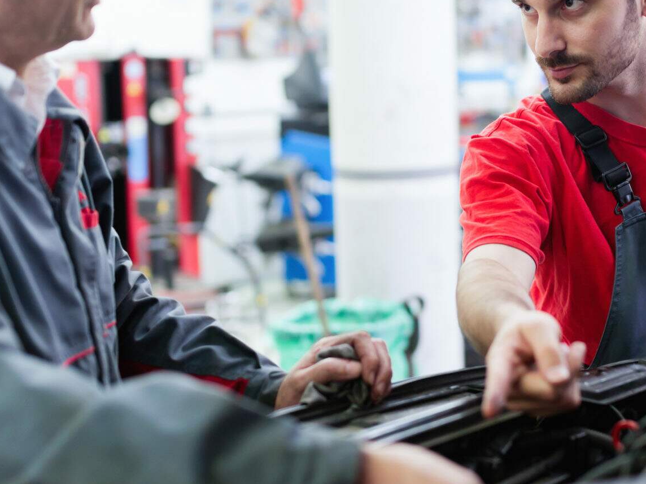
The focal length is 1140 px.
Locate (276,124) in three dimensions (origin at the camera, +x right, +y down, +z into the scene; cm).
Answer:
(-31, -80, 771)

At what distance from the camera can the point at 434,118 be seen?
4.30 metres

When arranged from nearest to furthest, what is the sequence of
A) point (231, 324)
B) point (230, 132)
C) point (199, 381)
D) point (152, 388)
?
point (152, 388) < point (199, 381) < point (231, 324) < point (230, 132)

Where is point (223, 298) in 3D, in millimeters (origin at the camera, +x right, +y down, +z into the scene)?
(-566, 320, 6596)

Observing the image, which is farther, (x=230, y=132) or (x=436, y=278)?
(x=230, y=132)

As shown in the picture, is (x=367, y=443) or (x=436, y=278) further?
(x=436, y=278)

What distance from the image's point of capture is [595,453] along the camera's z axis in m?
1.29

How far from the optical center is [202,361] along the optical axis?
5.02ft

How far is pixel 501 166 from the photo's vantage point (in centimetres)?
190

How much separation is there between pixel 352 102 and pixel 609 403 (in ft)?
9.97

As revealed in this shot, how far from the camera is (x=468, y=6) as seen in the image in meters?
9.04

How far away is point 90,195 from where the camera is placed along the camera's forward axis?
4.88 feet

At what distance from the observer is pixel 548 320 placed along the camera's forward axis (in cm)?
126

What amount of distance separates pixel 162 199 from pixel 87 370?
4522mm

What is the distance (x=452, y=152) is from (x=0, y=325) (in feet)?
11.6

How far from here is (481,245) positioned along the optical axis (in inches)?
69.9

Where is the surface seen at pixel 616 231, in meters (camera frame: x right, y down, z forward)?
(0.48, -0.02, 1.84)

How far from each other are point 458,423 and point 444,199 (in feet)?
10.3

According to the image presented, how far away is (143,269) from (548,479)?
4942 millimetres

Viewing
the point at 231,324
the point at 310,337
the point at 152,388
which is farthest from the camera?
the point at 231,324

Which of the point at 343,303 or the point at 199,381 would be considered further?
the point at 343,303

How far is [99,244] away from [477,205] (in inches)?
26.7

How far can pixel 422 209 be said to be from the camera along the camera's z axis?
14.2ft
